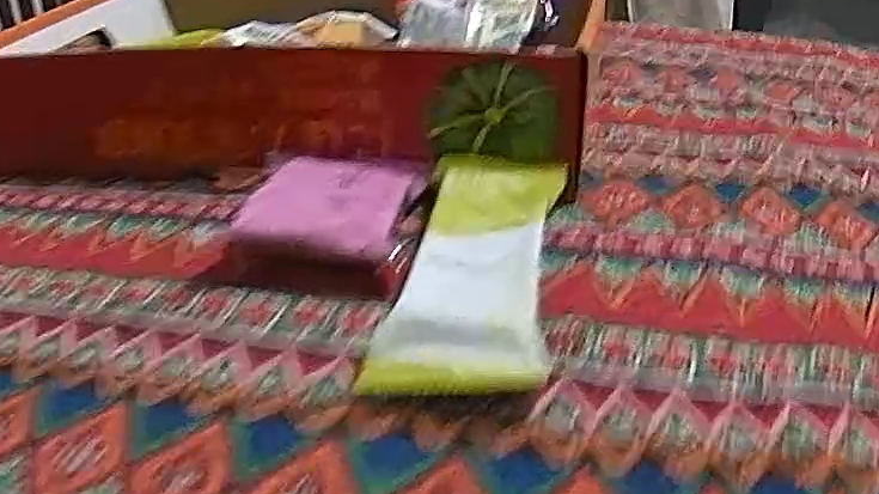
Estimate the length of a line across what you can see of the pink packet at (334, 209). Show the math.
Physical span ≈ 6.2 cm
Endpoints: (244, 202), (400, 215)
Span in pixels = √((400 − 244)² + (215 − 202)²) = 157 px
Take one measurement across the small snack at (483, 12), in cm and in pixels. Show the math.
Physical span ≈ 7.1 cm
Endpoints: (401, 12), (538, 12)
Span in pixels = 538 − 401 = 137 px
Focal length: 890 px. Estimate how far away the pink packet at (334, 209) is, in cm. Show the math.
Distance = focal length × physical span / span in pixels = 890 × 6.2 / 157 = 35.1 cm
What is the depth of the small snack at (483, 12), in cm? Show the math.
Distance = focal length × physical span / span in pixels = 890 × 7.1 / 137 = 46.1 cm
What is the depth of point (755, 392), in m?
0.256
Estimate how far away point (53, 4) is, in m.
1.259
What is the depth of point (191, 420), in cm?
26.5
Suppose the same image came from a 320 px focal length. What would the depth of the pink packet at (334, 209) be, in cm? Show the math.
Distance = focal length × physical span / span in pixels = 320 × 6.2 / 157 = 12.6 cm
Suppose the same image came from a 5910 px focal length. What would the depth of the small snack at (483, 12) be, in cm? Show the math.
Distance = focal length × physical span / span in pixels = 5910 × 7.1 / 137 = 306.3 cm
